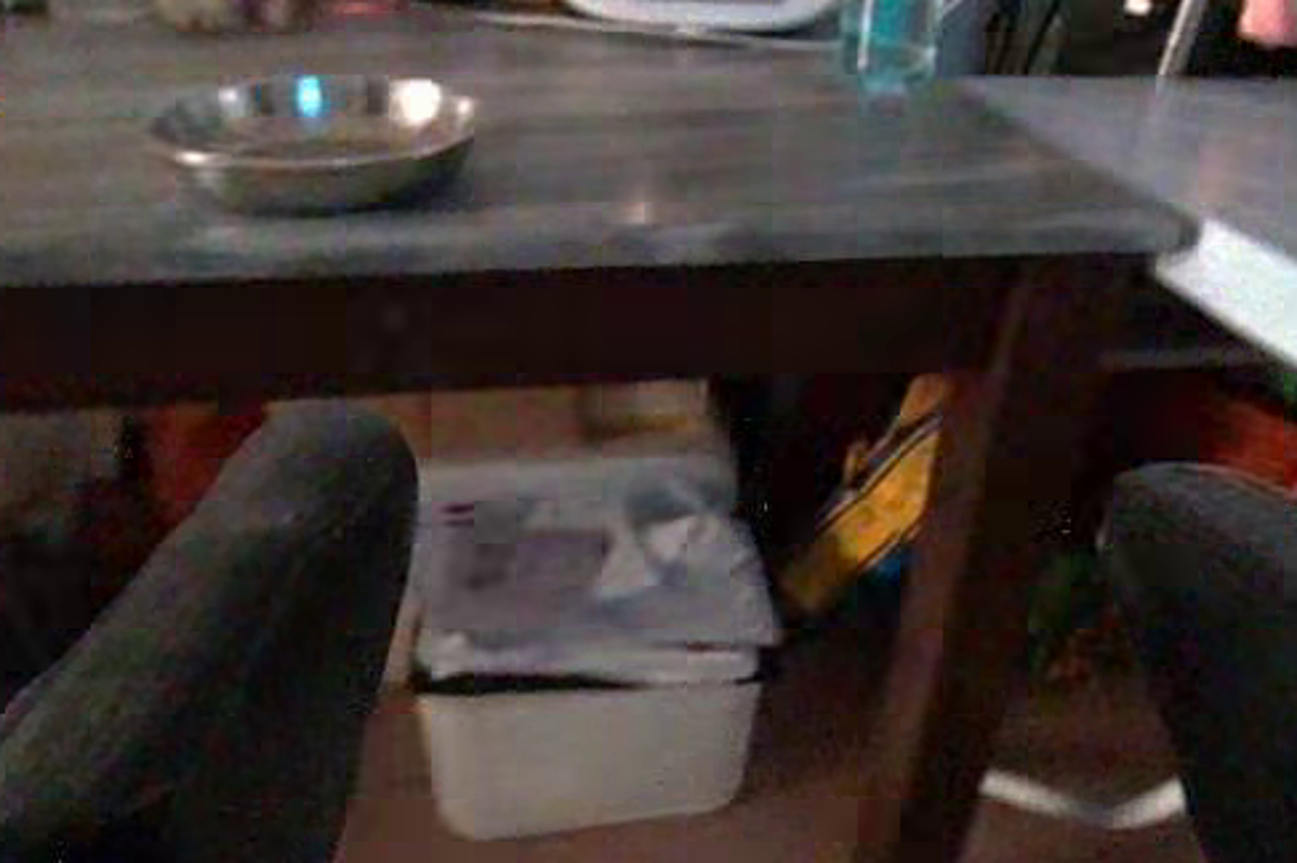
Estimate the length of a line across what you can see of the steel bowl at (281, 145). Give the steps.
True span ≈ 13.4 cm
Endpoints: (155, 145), (470, 145)
Span in the image = 470 - 155 = 315 px
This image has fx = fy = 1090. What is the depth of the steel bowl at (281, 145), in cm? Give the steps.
Distance = focal length × true span / span in the image = 1090 × 13.4 / 315 = 46.4 cm
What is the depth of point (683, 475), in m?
1.04
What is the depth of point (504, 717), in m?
0.91
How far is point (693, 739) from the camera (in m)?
0.97
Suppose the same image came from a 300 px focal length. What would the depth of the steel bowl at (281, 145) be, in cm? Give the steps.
Distance = focal length × true span / span in the image = 300 × 13.4 / 315 = 12.8 cm
